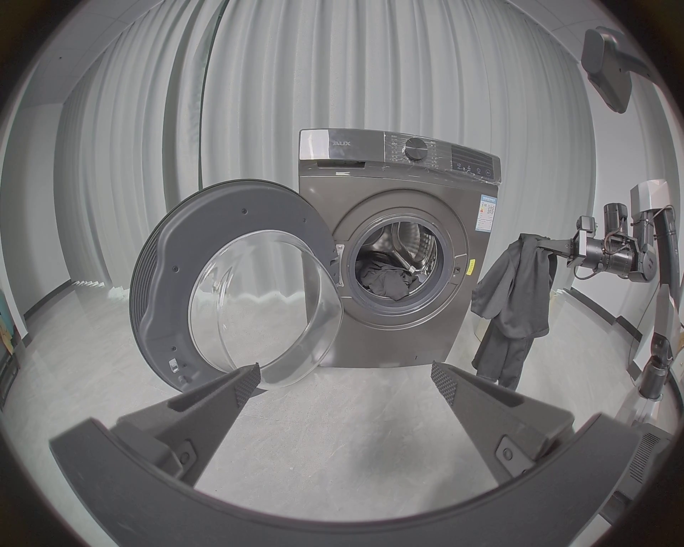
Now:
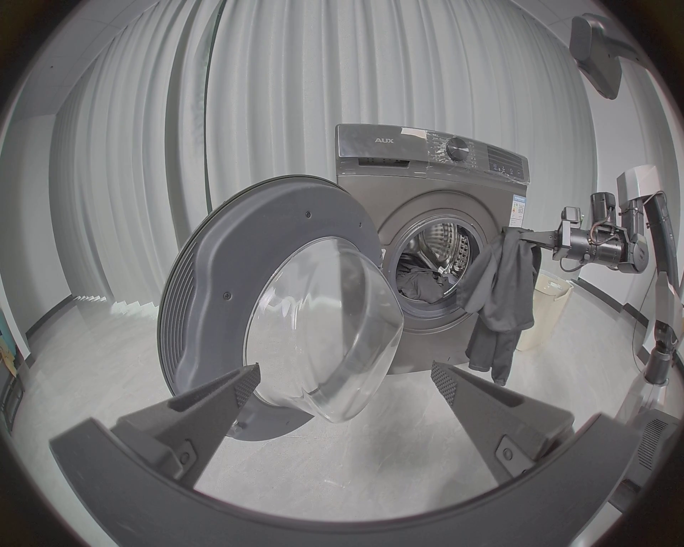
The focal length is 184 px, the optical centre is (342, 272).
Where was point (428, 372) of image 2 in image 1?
[395, 369]
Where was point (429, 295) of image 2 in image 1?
[394, 292]
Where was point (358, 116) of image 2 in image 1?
[343, 118]
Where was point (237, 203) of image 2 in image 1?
[188, 204]
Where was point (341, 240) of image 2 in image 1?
[282, 233]
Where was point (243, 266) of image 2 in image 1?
[189, 248]
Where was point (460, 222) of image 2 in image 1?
[421, 221]
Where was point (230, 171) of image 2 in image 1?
[222, 169]
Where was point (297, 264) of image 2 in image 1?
[233, 250]
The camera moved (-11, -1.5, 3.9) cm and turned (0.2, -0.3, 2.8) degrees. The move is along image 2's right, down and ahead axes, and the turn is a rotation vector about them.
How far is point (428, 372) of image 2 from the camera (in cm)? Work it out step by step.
Same point in image 1: (395, 369)
Lens distortion: too large to triangulate
Depth by eye ≈ 68.4 cm
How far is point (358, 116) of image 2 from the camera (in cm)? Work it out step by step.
Same point in image 1: (343, 118)
Lens distortion: too large to triangulate
Depth by eye ≈ 75.0 cm
